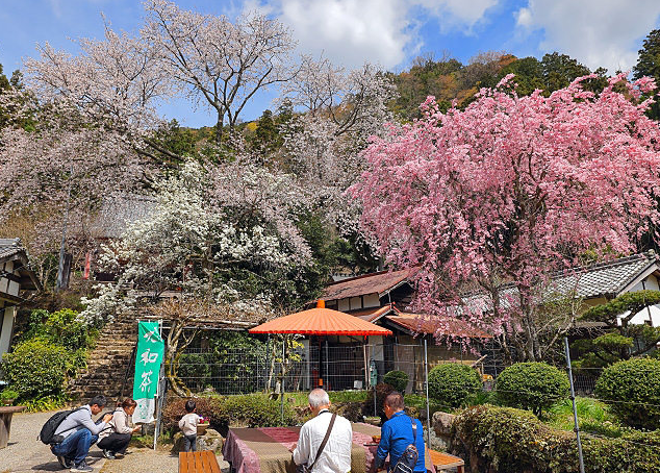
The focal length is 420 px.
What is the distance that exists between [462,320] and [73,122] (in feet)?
53.9

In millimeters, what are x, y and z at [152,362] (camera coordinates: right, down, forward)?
(-3741, 2650, 8690)

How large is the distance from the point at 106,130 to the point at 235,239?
23.3 ft

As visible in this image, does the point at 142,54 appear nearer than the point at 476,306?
No

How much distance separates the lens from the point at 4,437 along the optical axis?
803 centimetres

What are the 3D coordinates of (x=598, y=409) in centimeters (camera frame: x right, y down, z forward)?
(466, 303, 730)

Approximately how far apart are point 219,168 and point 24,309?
9.46m

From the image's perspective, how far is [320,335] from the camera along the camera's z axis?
8.64 metres

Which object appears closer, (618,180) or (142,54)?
(618,180)

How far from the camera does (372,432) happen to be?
5.72m

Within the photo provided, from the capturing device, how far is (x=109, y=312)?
13.9m

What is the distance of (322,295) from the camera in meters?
17.5

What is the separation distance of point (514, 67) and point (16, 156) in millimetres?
38513

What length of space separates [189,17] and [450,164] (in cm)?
1483

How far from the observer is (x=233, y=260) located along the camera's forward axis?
15458mm

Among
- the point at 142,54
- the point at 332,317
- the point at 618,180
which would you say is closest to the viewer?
the point at 332,317

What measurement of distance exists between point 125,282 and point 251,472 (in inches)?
481

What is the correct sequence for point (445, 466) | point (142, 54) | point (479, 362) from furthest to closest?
point (142, 54) → point (479, 362) → point (445, 466)

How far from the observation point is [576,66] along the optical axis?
32000mm

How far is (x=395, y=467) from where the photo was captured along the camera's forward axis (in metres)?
4.06

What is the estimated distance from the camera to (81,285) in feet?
62.2

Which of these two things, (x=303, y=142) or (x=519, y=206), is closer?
(x=519, y=206)

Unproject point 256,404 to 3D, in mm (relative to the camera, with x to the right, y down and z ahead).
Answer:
(-1635, 3746, 9173)
